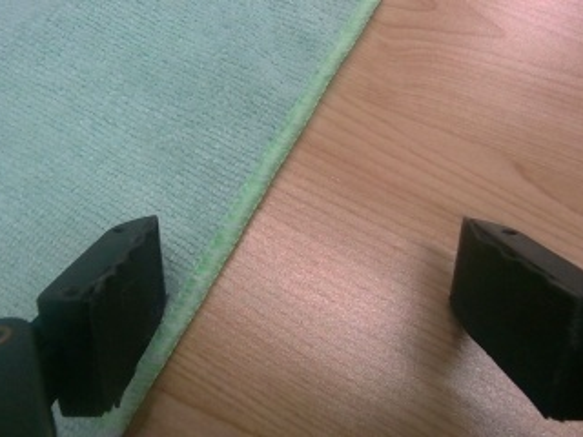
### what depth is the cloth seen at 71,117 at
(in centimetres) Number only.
12.1

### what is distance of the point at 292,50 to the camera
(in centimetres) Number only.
13.5

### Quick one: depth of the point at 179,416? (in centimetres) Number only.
9.2

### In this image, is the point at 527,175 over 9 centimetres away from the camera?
yes

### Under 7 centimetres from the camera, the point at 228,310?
no

